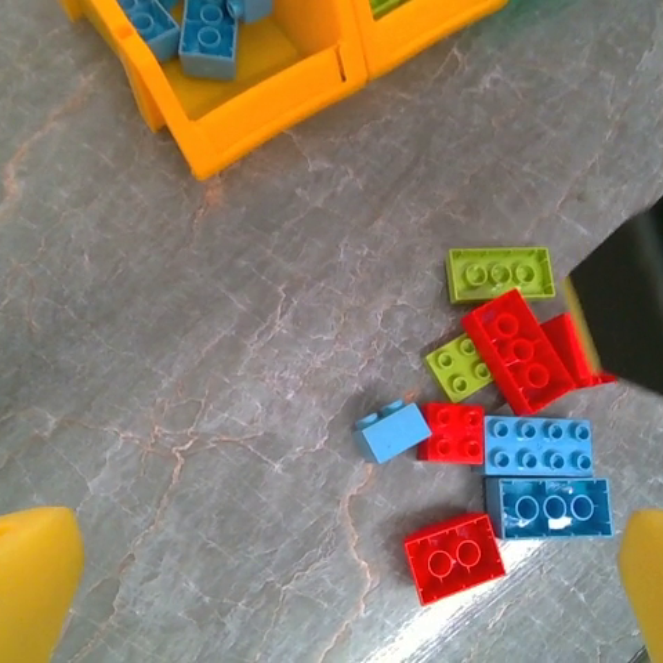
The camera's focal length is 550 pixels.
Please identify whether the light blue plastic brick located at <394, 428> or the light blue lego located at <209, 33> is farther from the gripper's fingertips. the light blue lego
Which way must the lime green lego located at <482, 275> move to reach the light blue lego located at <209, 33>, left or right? left
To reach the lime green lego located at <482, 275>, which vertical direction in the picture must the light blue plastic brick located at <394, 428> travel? up
